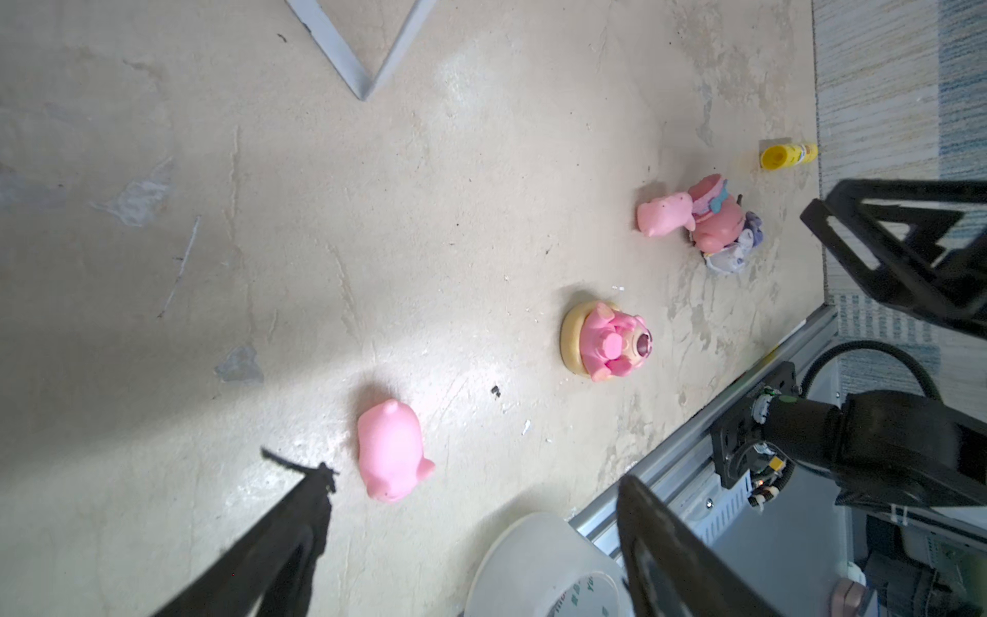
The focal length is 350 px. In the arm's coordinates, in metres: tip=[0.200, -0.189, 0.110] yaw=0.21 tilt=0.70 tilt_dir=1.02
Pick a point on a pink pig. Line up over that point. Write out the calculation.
Pink pig: pixel (396, 466)
Spot straight below the gripper: (386, 418)
Gap right in the picture ~ 0.004 m
Gap up in the picture ~ -0.020 m
Picture right, in the arm's axes = (cos(yaw), sin(yaw)) = (cos(0.21), sin(0.21)) = (0.978, 0.208)
Picture up, in the arm's axes = (-sin(yaw), cos(yaw)) = (-0.208, 0.978)
Move = gap right * picture right + gap up * picture up = 0.004 * (0.978, 0.208) + (-0.020) * (-0.208, 0.978) = (0.008, -0.019) m
New position = tip + move = (0.200, -0.189) + (0.008, -0.019) = (0.208, -0.208) m
Length of the move = sqrt(0.008**2 + (-0.019)**2) = 0.021 m
Lined up before moving (within 0.02 m)? 0.021 >= 0.02, so no
